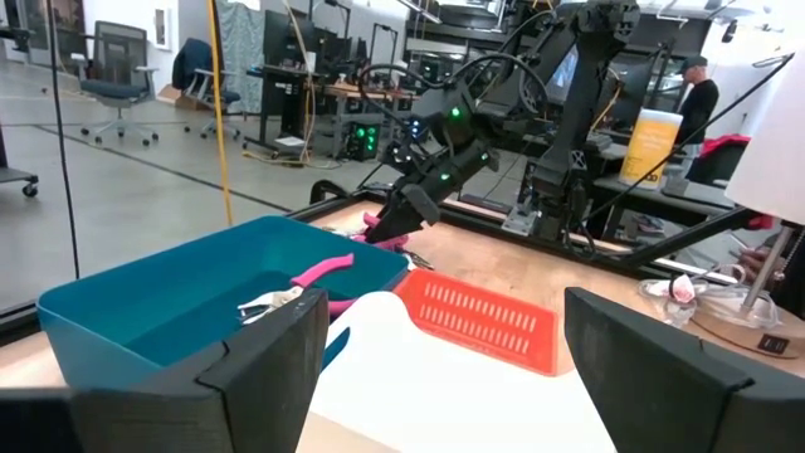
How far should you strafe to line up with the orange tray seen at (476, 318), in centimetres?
6.5cm right
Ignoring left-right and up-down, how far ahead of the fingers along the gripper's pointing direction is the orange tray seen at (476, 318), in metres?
0.287m
